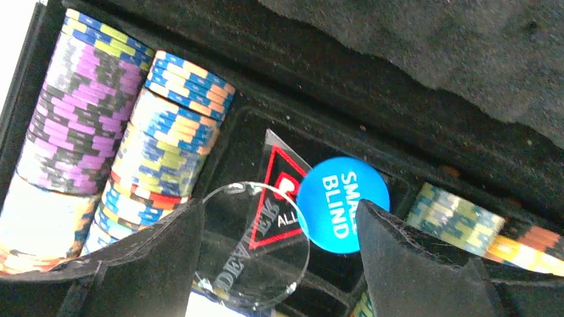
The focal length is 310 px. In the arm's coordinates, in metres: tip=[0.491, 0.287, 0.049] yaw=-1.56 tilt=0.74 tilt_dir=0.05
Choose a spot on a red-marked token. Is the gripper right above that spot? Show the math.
Red-marked token: pixel (281, 195)
Where the gripper would land: (281, 201)
Gap right in the image ≈ 0.000 m
Gap up in the image ≈ 0.003 m
Image right, in the arm's axes = (cos(yaw), sin(yaw)) = (cos(-1.56), sin(-1.56)) = (0.011, -1.000)
Image up, in the arm's axes = (-sin(yaw), cos(yaw)) = (1.000, 0.011)
Move = gap right × image right + gap up × image up = 0.000 × (0.011, -1.000) + 0.003 × (1.000, 0.011) = (0.003, 0.000) m
Target = tip + move = (0.491, 0.287) + (0.003, 0.000) = (0.494, 0.287) m
Length of the move = √(0.003² + 0.000²) = 0.003 m
Lined up (within 0.02 m)? 0.003 < 0.02, so yes
